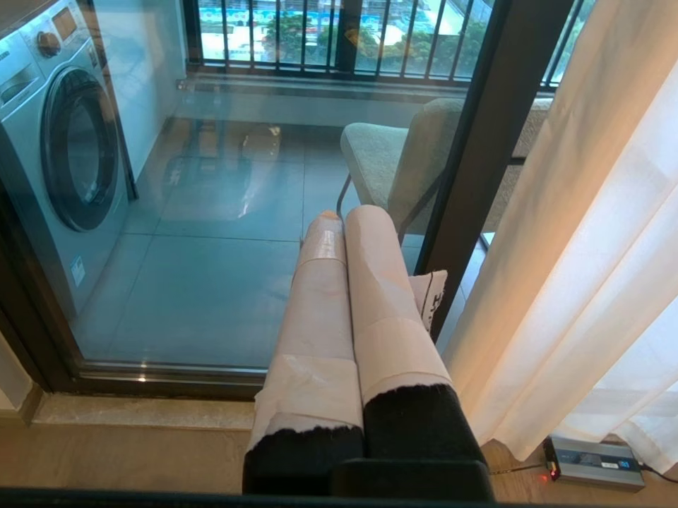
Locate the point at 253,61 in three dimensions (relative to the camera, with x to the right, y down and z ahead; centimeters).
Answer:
(-12.9, -29.0, 67.8)

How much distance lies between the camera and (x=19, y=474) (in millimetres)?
1059

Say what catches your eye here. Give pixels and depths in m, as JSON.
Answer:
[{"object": "charger box", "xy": [595, 462], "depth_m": 1.148}]

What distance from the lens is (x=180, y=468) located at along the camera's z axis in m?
1.103

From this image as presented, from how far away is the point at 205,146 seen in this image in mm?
773

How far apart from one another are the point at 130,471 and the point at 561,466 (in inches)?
41.42

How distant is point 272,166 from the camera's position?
795 mm

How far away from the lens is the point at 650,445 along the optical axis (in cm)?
113.7

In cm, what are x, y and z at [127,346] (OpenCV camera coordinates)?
(-53.6, 23.3, 112.1)

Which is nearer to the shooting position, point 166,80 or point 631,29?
point 631,29

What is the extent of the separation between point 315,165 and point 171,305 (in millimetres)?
496

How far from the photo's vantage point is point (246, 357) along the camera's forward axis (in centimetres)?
115.8

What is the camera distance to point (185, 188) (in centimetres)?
81.9

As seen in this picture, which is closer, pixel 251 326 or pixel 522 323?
pixel 522 323

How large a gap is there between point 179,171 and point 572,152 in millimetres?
613

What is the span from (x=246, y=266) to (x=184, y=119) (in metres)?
0.340

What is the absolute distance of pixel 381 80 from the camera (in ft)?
2.292

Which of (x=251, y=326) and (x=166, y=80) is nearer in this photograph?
(x=166, y=80)
